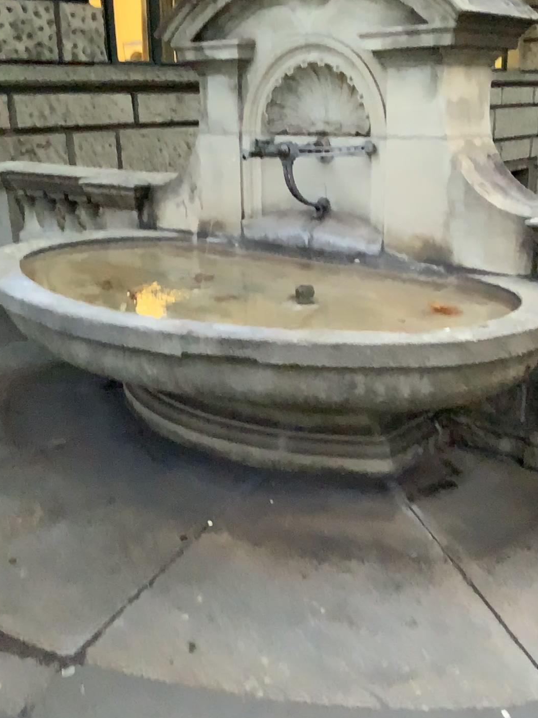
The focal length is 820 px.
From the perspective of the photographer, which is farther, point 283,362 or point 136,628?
point 283,362

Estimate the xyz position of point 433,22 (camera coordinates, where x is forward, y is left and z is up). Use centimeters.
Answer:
(325, -67, 136)

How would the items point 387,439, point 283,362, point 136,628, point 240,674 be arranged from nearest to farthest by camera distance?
point 240,674 < point 136,628 < point 283,362 < point 387,439

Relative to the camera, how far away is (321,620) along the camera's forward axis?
254 centimetres

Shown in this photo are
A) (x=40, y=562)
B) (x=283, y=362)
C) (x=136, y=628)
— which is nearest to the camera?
(x=136, y=628)

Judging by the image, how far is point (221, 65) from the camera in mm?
4197

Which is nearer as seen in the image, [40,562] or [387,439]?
[40,562]

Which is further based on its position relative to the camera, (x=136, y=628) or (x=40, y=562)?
(x=40, y=562)

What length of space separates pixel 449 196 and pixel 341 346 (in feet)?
4.03

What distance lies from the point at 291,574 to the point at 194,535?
0.44 m

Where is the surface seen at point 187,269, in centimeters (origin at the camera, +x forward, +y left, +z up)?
(468, 47, 51)

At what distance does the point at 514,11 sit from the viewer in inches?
135

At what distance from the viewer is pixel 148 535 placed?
305cm

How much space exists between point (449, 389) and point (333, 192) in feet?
5.22

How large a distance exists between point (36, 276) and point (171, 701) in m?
2.75

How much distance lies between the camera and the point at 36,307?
328 centimetres

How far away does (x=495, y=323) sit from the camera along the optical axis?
2.81m

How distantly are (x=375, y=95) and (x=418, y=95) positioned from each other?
0.28m

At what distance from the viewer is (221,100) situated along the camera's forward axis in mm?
4284

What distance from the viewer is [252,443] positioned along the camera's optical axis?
3564 millimetres

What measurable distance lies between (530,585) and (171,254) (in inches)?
112

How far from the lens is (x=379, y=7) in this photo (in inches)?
136

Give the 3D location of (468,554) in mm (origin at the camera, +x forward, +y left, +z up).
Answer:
(2862, -698, -685)
